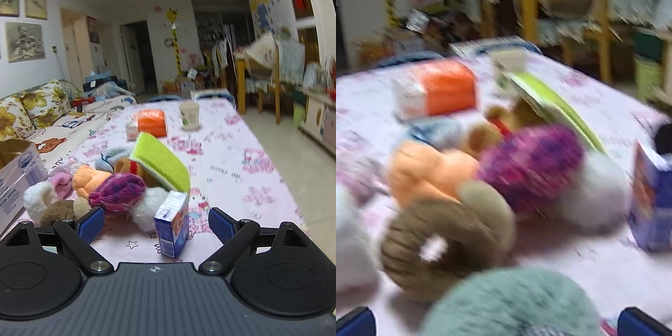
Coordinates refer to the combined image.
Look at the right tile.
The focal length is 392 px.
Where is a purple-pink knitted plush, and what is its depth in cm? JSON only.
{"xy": [530, 162], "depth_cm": 25.5}
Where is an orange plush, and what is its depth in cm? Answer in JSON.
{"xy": [427, 173], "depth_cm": 28.7}
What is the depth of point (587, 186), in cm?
27.2
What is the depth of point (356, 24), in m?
3.410
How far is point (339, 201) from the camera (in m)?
0.225
